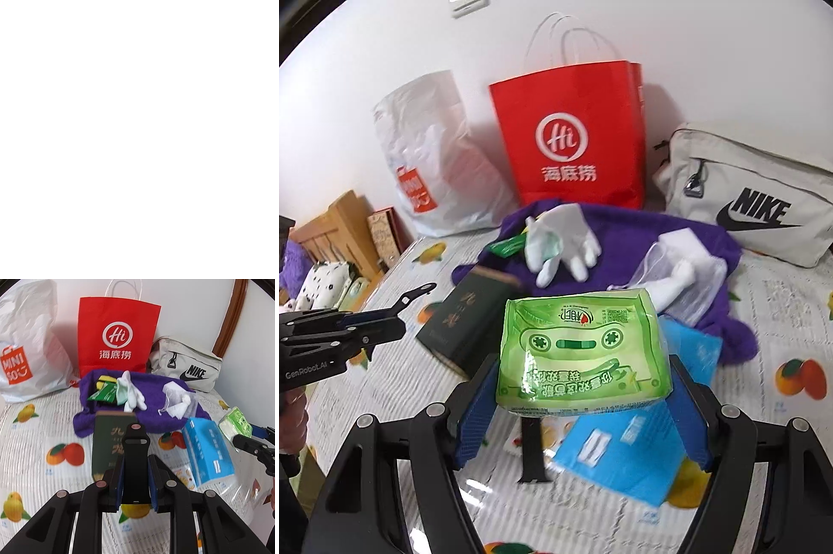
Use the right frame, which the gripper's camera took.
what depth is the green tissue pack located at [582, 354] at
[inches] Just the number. 4.2
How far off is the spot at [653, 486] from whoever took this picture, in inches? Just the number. 4.9
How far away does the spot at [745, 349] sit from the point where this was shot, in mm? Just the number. 220
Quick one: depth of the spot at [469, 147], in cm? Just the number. 42.4
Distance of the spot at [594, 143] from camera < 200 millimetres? No
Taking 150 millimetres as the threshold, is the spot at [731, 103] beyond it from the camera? Yes
